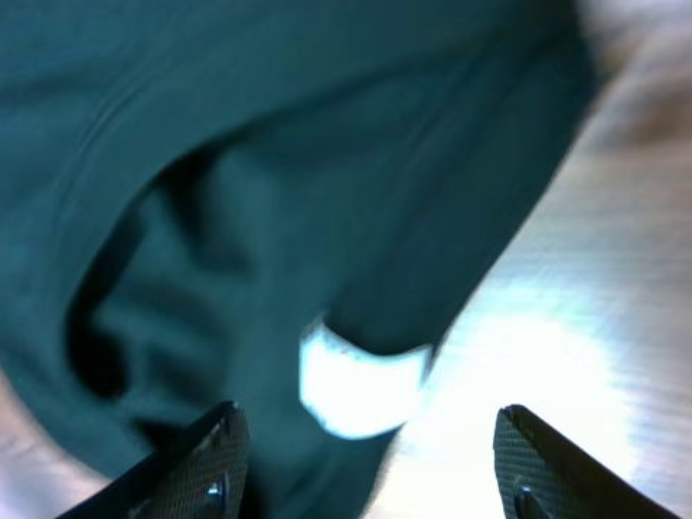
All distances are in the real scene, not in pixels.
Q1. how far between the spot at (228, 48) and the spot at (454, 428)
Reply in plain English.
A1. The distance is about 16.2 centimetres.

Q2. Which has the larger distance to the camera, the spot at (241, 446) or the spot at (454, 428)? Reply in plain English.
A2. It would be the spot at (454, 428).

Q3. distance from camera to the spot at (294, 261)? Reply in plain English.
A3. Close to 17.5 centimetres.

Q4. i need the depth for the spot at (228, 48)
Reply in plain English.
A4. About 15.6 centimetres from the camera.

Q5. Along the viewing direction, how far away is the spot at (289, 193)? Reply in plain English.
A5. It's roughly 16.4 centimetres from the lens.

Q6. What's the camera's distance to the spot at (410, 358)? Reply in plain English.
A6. Maybe 17.8 centimetres.

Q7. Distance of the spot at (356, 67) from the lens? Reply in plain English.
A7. The camera is 13.9 centimetres from the spot at (356, 67).

